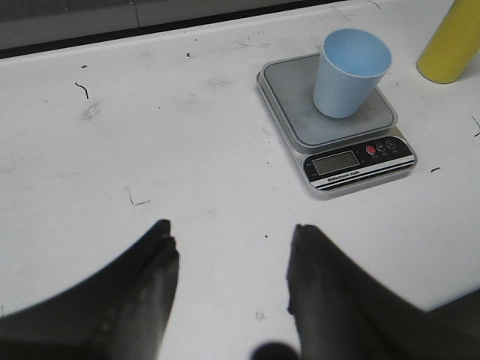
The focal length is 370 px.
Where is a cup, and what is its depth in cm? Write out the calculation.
Position in the image: (355, 59)
Edges: (320, 54), (371, 90)
Size in pixels = sqrt((371 - 320)**2 + (90 - 54)**2) = 62 px
Real size ~ 6.9 cm
Depth = focal length * real size / size in pixels = 370 * 6.9 / 62 = 41.2 cm
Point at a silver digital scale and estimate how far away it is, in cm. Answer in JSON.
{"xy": [358, 151], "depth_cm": 44.8}
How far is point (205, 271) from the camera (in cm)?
37.8
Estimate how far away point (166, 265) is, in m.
0.104
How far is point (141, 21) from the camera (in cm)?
55.9
